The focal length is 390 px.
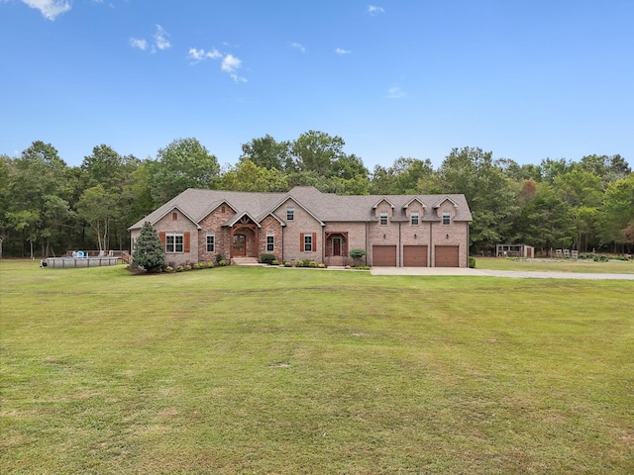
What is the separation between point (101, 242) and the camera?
5641 centimetres

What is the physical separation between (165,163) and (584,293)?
49.0 m

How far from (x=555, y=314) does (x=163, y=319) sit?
12.2 meters

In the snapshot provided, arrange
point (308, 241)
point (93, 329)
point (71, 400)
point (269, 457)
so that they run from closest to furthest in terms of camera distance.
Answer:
1. point (269, 457)
2. point (71, 400)
3. point (93, 329)
4. point (308, 241)

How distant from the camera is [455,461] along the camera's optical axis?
402cm

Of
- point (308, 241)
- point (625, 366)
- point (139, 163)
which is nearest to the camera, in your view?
point (625, 366)

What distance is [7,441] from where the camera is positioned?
176 inches

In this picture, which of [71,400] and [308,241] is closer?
[71,400]

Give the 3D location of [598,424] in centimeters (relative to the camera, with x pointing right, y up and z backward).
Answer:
(349, -232, -481)

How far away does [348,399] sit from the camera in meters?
5.60

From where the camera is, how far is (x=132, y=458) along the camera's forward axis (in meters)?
4.11

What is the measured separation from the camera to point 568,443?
4.35m

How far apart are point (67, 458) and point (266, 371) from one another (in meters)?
3.22

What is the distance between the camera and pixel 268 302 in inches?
582

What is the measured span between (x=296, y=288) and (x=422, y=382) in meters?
12.8

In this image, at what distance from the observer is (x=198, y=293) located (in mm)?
17594

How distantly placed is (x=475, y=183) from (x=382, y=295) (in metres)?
43.9

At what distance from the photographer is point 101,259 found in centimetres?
3719

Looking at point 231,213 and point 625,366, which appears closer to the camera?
point 625,366

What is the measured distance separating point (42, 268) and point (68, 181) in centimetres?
2762

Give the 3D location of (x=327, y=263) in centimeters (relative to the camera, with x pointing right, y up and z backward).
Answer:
(94, -237, -3503)

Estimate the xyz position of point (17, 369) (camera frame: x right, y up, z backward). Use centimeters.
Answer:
(-540, -238, -698)

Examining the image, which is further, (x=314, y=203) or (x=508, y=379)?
(x=314, y=203)
